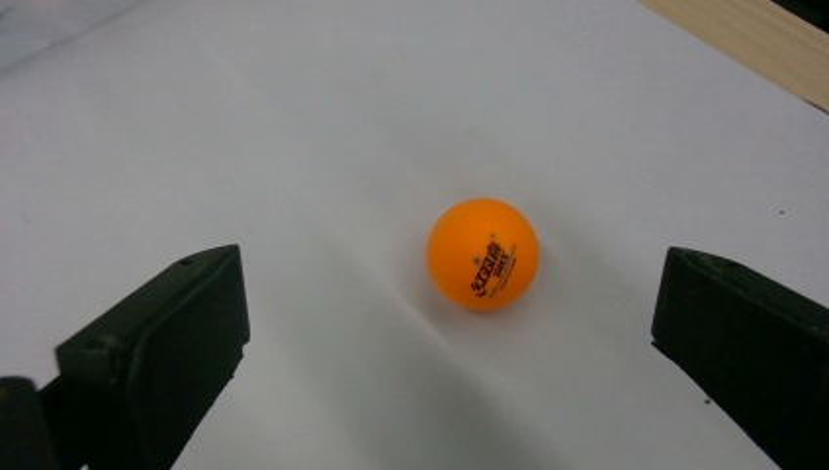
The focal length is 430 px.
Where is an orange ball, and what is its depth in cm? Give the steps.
Location: (481, 247)
Endpoints: (443, 215), (521, 292)
Span in pixels = √((521 - 443)² + (292 - 215)²) = 110 px
Real span ≈ 3.7 cm
Depth = focal length · real span / span in pixels = 430 · 3.7 / 110 = 14.5 cm
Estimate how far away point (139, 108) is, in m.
0.194
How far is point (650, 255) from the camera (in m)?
0.177
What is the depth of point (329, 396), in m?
0.151
